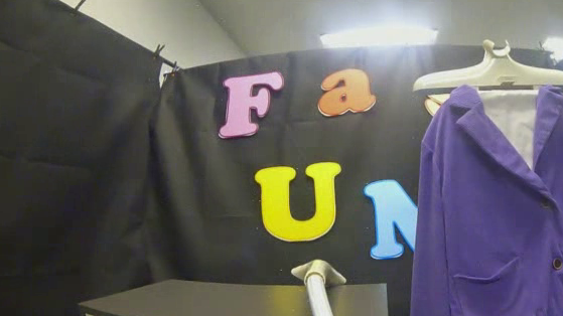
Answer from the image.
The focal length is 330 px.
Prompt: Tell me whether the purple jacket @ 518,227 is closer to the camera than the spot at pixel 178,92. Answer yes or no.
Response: yes

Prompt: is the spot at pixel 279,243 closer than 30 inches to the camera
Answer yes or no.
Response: no

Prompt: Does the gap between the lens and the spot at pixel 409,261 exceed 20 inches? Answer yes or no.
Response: yes

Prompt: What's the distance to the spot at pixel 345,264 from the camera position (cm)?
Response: 104.9 centimetres or so.

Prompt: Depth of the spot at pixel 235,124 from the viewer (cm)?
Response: That's 135.2 centimetres.

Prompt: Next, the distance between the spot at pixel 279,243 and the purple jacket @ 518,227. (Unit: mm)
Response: Around 835 millimetres, point to point.

